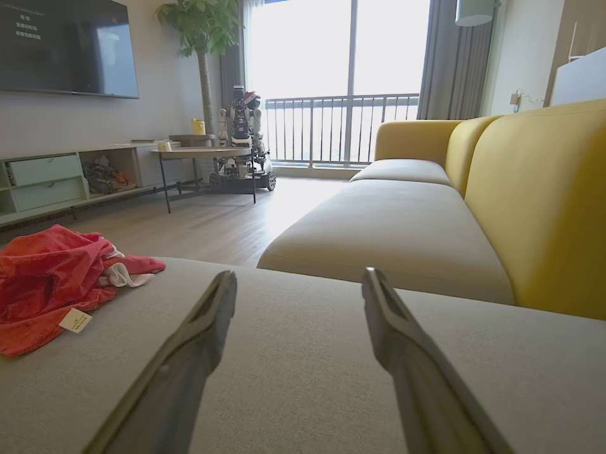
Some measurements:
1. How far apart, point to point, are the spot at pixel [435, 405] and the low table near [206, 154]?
9 feet.
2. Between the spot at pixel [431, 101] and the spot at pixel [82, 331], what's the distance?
13 feet.
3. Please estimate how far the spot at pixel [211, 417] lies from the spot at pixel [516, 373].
1 foot.
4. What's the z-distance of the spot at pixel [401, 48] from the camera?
12 feet.
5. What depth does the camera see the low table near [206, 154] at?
8 feet.
